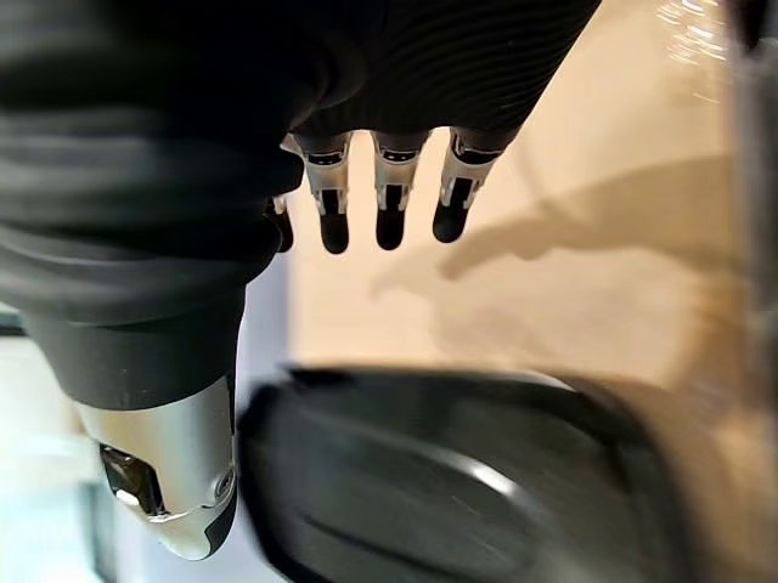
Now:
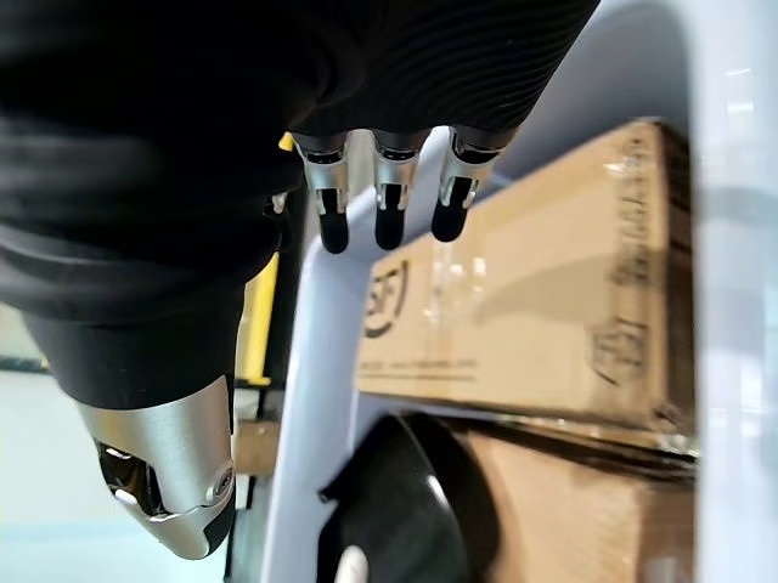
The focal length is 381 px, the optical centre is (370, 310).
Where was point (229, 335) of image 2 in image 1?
on the gripper
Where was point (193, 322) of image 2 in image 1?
on the gripper
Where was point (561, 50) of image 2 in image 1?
on the gripper
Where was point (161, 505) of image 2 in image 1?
on the gripper
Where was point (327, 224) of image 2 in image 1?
on the gripper
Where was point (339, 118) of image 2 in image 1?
on the gripper
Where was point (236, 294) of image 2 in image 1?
on the gripper
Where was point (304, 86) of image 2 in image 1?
on the gripper
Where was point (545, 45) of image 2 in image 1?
on the gripper
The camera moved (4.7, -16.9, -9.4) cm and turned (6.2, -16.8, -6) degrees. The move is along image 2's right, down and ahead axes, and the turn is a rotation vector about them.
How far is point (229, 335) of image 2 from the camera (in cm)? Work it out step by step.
Match in image 1: it moves with the camera, so can't triangulate
Depth by eye ≈ 6.9 cm
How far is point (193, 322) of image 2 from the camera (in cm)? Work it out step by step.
Match in image 1: it moves with the camera, so can't triangulate
Depth by eye ≈ 6.1 cm
